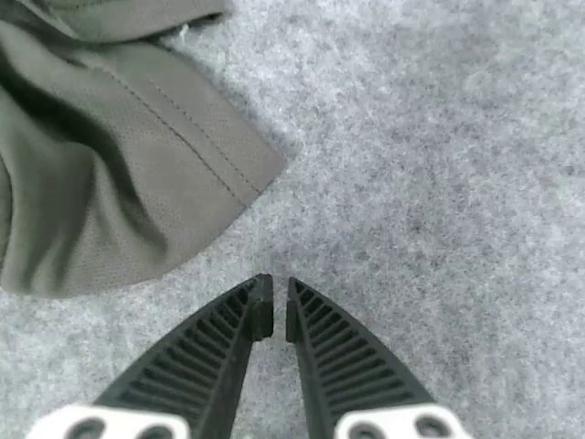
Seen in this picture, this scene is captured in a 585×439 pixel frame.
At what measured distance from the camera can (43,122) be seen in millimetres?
123

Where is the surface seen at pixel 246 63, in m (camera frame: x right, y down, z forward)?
(-0.019, -0.053, 0.139)

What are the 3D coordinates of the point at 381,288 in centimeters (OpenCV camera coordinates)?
(2.6, 2.3, 13.6)

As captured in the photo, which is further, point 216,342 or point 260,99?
point 260,99

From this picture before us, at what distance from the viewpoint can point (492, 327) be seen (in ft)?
0.45

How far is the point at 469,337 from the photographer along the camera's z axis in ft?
0.45

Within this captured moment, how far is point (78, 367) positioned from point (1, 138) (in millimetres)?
72

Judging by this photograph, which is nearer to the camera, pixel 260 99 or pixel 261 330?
pixel 261 330

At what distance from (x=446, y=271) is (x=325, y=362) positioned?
0.205 feet

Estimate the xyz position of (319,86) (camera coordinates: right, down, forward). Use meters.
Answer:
(0.006, -0.045, 0.139)

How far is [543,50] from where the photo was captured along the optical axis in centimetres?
14.3

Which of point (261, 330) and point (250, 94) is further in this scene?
point (250, 94)

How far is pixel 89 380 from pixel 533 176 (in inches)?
6.28

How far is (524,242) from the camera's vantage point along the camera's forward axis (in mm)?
138

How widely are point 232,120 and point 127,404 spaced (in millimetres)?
85

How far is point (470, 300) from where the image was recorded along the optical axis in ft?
0.45

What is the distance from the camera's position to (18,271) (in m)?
0.12

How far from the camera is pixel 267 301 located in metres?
0.11

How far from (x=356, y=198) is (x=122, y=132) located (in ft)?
0.25

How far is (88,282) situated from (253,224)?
0.05 metres

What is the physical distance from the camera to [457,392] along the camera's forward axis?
13.4 cm
